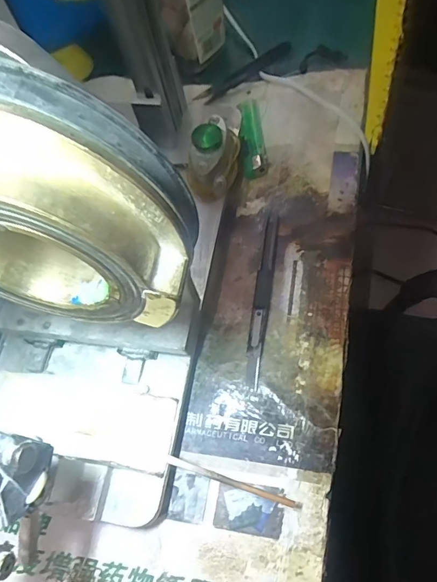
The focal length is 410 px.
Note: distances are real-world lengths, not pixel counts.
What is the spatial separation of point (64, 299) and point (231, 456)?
148 mm

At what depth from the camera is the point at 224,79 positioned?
0.44 m

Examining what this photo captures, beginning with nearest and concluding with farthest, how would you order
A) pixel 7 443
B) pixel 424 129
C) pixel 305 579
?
pixel 7 443 < pixel 305 579 < pixel 424 129

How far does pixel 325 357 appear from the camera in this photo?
29.0cm

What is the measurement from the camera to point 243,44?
44.8 centimetres

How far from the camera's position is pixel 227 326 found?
31.4cm

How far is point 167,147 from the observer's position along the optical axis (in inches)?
14.90

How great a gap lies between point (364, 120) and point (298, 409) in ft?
0.82

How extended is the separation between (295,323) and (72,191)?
0.20 m

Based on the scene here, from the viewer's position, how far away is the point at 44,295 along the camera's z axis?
0.21m

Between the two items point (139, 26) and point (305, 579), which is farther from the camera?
point (139, 26)

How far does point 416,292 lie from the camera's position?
0.48 metres

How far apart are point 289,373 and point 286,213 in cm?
13.7

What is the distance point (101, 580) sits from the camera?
240mm

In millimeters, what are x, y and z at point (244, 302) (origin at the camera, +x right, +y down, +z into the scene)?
(21, 12, 323)

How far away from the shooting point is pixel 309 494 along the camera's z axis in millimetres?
246

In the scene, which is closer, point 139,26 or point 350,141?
point 139,26

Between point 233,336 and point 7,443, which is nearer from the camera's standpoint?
point 7,443

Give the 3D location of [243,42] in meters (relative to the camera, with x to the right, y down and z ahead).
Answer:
(0.026, -0.230, 0.448)

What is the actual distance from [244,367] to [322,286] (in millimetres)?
89

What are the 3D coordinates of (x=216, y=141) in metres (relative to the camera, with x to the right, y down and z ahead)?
(0.000, -0.107, 0.336)

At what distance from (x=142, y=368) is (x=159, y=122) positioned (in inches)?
7.74

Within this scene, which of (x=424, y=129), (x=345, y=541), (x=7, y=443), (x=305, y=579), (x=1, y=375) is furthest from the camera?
(x=424, y=129)
